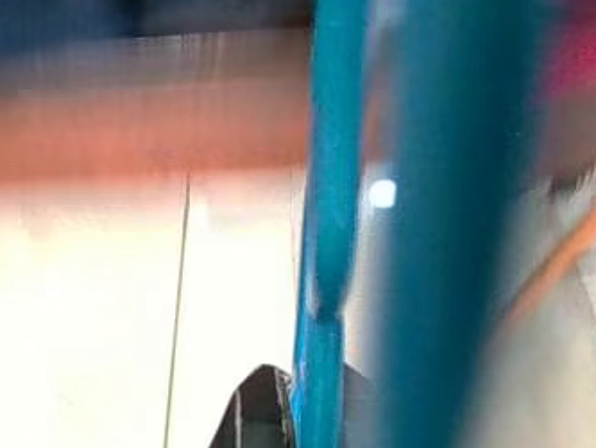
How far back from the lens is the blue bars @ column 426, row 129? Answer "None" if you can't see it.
6.7 centimetres
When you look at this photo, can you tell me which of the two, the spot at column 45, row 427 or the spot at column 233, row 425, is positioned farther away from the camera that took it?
the spot at column 45, row 427
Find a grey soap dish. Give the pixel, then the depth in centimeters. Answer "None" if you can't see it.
None
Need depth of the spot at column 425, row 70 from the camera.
6.5 centimetres
